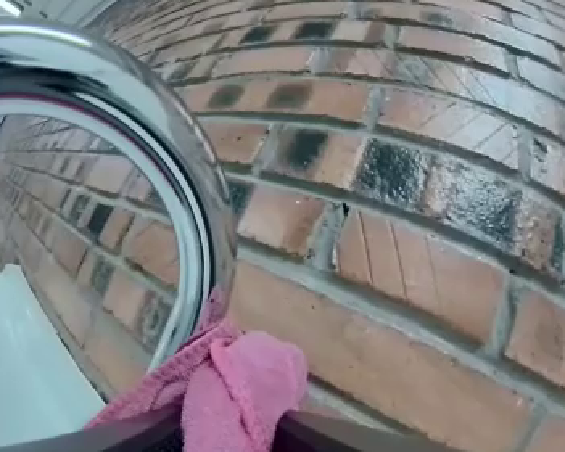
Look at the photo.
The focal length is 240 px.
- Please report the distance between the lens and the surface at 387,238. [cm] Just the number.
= 16.1
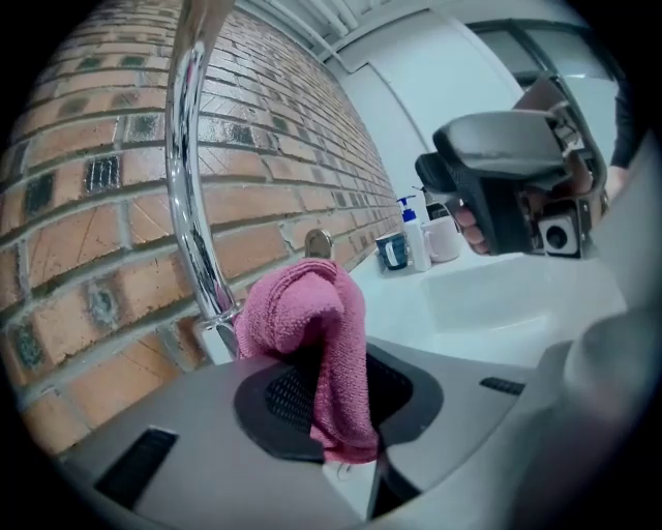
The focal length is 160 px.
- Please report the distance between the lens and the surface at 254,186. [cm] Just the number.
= 19.7
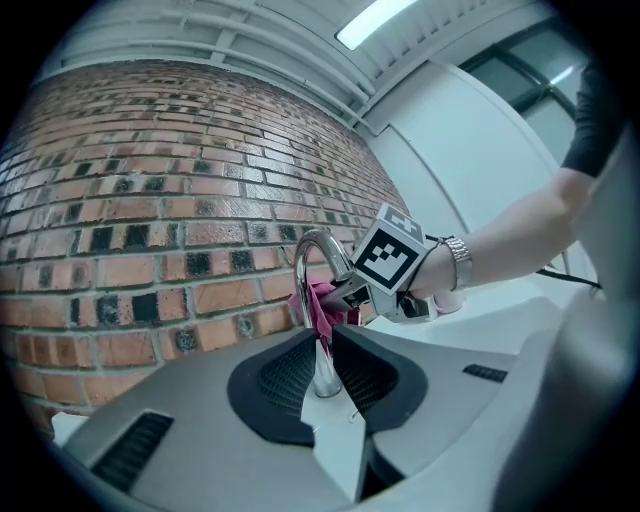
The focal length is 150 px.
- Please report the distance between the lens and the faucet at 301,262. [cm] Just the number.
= 23.3
